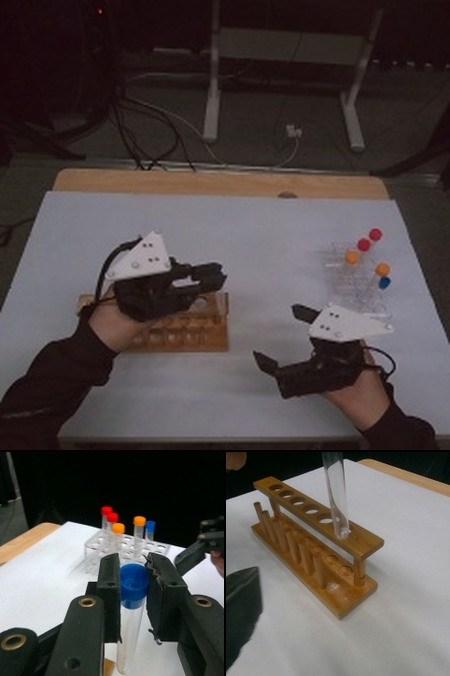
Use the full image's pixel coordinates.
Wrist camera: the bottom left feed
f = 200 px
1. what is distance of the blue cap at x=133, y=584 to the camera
0.091 m
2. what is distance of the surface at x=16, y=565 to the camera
0.456 m
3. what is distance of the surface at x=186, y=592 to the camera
0.065 m
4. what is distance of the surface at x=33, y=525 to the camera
1.579 m
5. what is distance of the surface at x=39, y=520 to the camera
1.553 m
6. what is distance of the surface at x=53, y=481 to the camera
1.333 m
